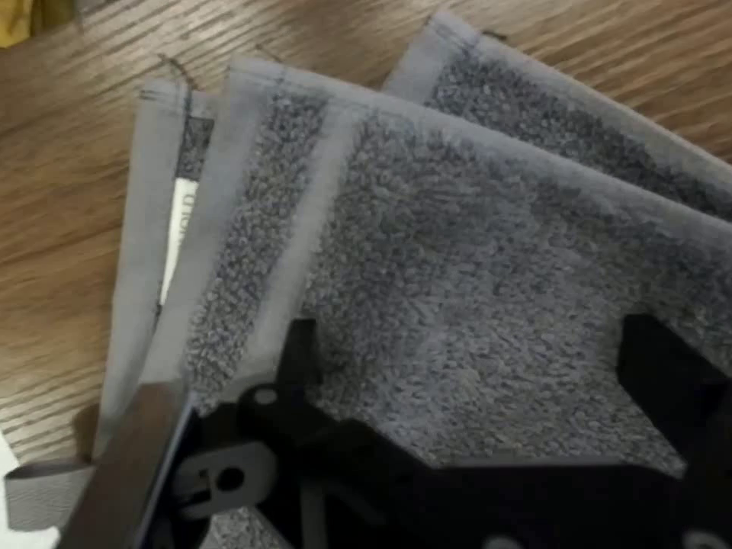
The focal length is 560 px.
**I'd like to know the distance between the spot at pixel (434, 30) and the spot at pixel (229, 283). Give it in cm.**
10

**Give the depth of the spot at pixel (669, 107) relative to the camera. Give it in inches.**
7

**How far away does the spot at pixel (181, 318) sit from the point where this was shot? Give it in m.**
0.19

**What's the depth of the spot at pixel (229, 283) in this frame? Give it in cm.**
18

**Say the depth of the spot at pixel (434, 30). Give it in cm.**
17

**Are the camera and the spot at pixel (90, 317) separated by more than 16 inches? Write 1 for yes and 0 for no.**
0

